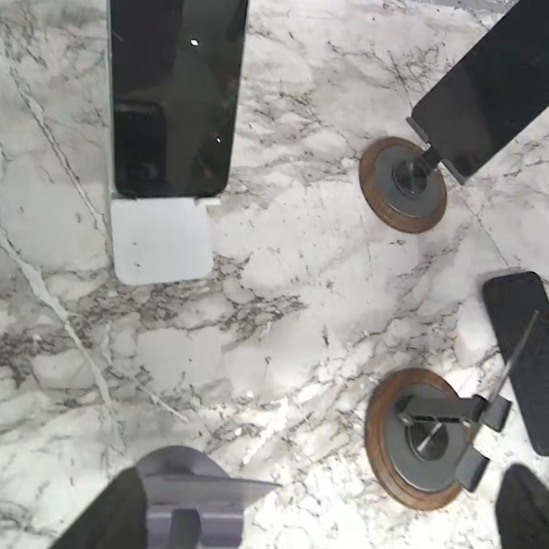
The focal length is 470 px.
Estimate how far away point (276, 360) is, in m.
0.34
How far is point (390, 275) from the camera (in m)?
0.40
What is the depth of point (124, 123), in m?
0.26
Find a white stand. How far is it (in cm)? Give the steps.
Location: (159, 228)
Opposite edges: (112, 241), (210, 241)
Size in the image = 210 - 112 = 98 px
Physical size: about 6.6 cm
Distance = focal length * physical size / size in the image = 470 * 6.6 / 98 = 31.7 cm
